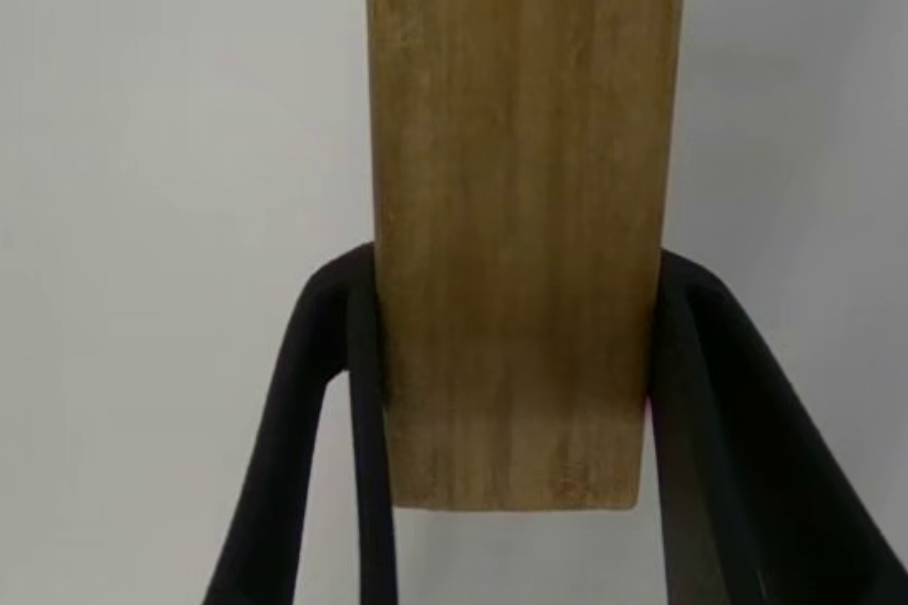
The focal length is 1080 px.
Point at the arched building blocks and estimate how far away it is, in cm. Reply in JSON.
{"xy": [521, 200], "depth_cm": 10.4}
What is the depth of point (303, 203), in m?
0.212
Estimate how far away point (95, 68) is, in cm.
20.4
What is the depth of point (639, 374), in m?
0.112
